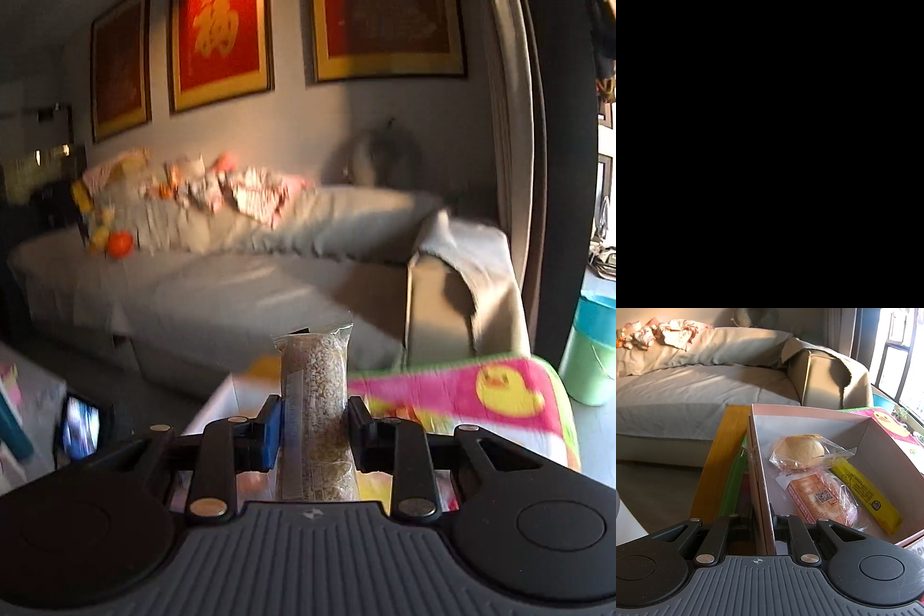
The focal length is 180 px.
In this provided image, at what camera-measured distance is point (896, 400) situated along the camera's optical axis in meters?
2.30

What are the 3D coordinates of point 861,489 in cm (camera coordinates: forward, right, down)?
(19.8, 11.4, 3.4)

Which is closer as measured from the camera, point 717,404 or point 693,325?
point 717,404

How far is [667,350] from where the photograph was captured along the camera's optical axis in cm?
92.0

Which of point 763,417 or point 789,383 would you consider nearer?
point 763,417

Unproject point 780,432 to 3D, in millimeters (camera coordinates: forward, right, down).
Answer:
(225, 13, -37)

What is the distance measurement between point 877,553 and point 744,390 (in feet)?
2.33

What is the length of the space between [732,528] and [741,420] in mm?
274

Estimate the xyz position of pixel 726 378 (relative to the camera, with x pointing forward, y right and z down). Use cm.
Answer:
(75.4, -19.9, -39.8)

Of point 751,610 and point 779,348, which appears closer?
point 751,610

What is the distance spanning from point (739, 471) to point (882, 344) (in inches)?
146.56

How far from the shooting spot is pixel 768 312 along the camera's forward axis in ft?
3.04

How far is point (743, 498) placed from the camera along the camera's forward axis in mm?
187

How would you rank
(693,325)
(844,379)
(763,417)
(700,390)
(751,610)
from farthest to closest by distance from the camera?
(693,325) → (700,390) → (844,379) → (763,417) → (751,610)

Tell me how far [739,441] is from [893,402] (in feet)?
4.75

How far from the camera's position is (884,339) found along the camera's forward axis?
2.15 metres

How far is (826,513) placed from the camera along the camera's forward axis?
0.493ft

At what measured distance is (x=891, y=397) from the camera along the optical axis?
240.8 cm

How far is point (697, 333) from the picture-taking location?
0.90 meters

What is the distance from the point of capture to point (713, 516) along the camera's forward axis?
6.99 inches

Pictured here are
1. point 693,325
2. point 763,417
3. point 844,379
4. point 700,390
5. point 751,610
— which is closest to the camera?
point 751,610

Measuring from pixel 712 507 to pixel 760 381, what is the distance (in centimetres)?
72.4

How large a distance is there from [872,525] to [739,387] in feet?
2.24
